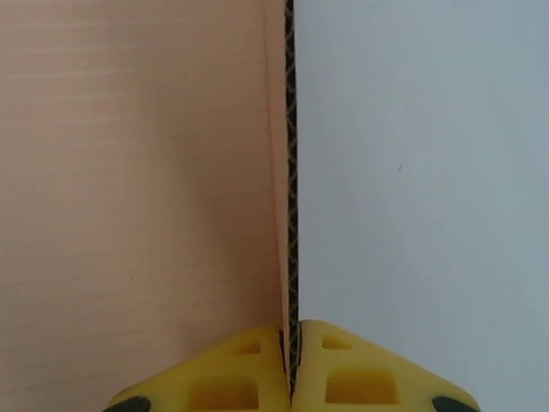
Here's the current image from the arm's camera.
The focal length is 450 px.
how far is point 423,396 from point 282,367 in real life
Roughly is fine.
2 cm
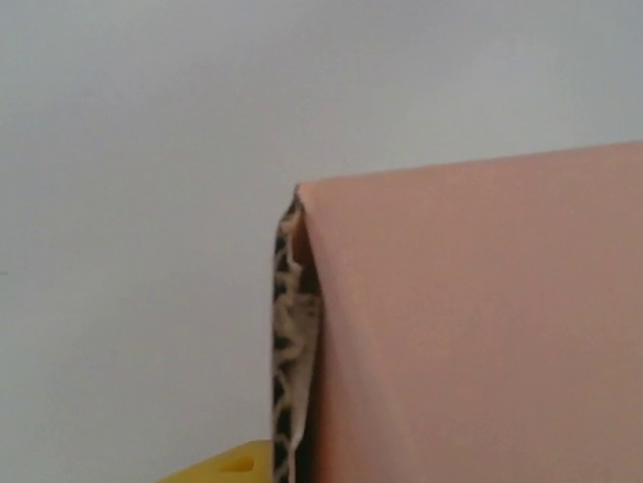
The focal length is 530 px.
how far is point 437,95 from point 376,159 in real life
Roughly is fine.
6 cm
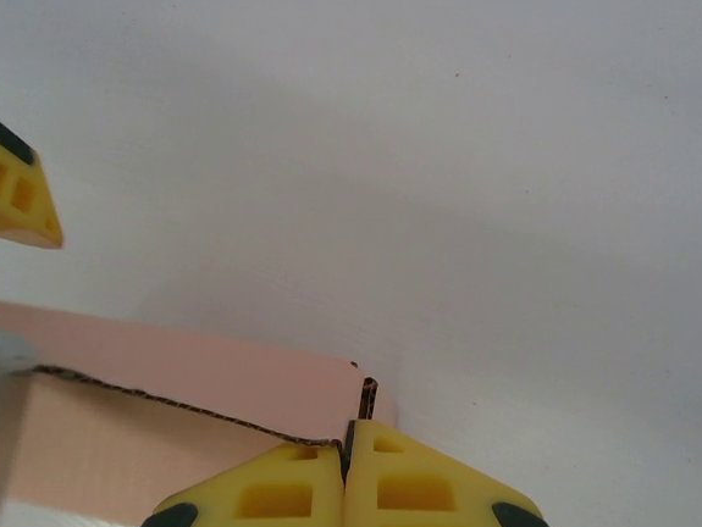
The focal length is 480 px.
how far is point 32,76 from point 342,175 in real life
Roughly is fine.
21 cm
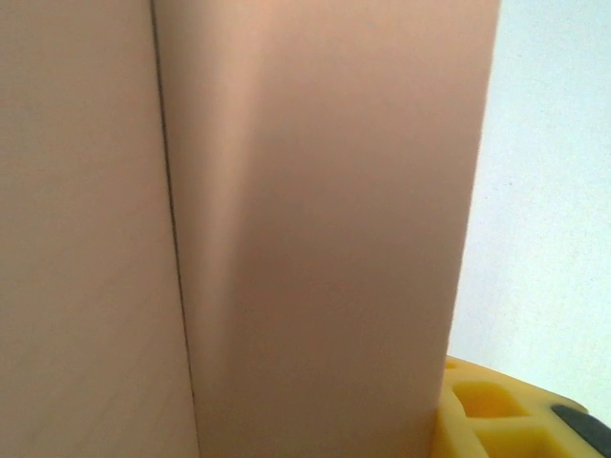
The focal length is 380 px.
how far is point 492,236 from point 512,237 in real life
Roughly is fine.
1 cm
